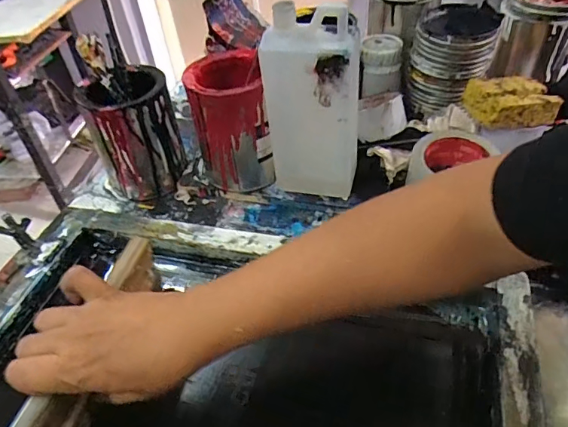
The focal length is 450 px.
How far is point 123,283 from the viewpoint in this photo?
41.2cm

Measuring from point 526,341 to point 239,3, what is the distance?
21.17 inches

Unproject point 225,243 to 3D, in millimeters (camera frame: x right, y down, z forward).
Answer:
(-63, 32, 491)

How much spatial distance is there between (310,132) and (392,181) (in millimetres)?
128

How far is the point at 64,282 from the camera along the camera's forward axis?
0.363 m

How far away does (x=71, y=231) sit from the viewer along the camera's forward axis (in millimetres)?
528

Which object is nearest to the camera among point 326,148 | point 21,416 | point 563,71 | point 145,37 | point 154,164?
point 21,416

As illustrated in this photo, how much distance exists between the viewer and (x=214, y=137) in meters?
0.535

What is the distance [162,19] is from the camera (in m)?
2.127

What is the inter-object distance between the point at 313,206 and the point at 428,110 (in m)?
0.231

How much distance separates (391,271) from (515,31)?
49.6 centimetres

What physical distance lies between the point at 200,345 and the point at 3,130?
6.142 ft

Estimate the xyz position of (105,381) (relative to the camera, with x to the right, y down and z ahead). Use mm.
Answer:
(-126, 119, 320)

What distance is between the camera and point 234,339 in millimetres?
325

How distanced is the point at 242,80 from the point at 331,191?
181 millimetres

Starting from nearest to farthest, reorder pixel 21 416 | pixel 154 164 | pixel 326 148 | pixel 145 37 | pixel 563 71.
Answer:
pixel 21 416 → pixel 326 148 → pixel 154 164 → pixel 563 71 → pixel 145 37

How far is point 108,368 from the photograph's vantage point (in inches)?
12.61

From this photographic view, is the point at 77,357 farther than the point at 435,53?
No

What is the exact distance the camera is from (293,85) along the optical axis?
0.471 m

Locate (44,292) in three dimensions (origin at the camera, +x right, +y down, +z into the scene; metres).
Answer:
(-0.257, 0.085, 0.485)

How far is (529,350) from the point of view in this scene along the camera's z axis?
37.4 cm

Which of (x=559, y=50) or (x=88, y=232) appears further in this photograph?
(x=559, y=50)

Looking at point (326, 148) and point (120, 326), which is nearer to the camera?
point (120, 326)
